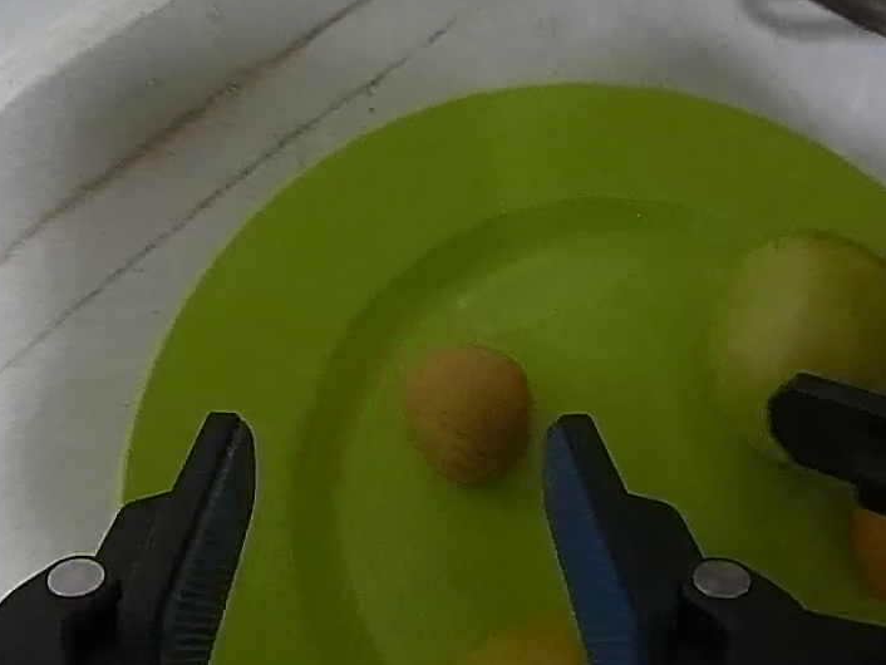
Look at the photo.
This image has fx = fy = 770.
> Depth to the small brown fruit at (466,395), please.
about 153 mm
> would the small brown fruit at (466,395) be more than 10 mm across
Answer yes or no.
yes
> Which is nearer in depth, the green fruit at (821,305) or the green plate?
the green fruit
